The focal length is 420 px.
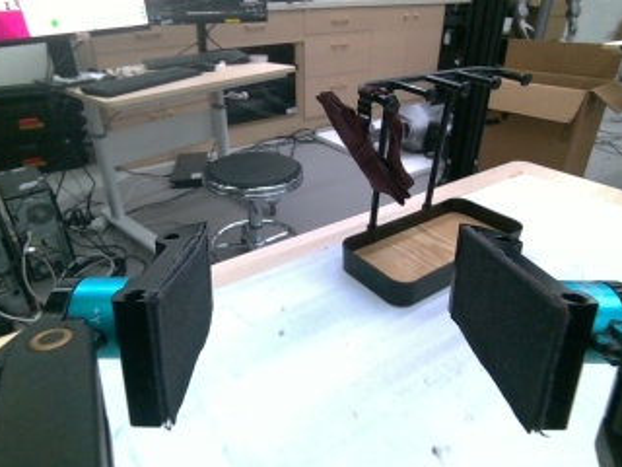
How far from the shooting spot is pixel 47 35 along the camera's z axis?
132.2 centimetres

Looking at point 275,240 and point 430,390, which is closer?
point 430,390

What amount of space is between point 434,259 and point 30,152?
254.4cm

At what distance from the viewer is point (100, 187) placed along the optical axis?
218.9cm

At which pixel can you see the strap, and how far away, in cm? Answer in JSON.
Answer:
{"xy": [362, 139], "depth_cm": 35.3}

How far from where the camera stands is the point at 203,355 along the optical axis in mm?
352

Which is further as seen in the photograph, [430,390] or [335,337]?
[335,337]

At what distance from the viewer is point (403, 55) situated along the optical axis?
3.313 metres

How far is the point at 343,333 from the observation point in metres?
0.377

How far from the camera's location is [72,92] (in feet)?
4.269

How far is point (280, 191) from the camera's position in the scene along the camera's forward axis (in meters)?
1.250

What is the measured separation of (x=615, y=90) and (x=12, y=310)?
8.120ft

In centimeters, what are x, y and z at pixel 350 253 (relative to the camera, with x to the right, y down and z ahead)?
(4.0, 2.1, 43.7)

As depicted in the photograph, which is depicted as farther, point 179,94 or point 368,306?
point 179,94

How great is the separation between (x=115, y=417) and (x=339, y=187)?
1.991 meters

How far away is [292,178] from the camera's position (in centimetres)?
127.0

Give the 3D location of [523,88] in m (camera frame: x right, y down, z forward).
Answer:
(0.943, -0.644, 1.909)

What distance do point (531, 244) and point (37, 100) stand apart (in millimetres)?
2538
